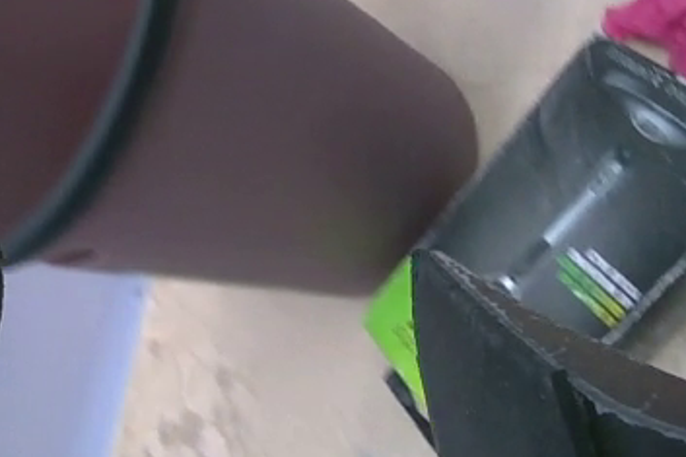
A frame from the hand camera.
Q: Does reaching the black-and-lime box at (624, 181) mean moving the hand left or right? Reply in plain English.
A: Right, that's it.
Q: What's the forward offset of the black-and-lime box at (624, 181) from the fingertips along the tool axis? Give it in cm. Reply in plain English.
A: 11.8 centimeters.
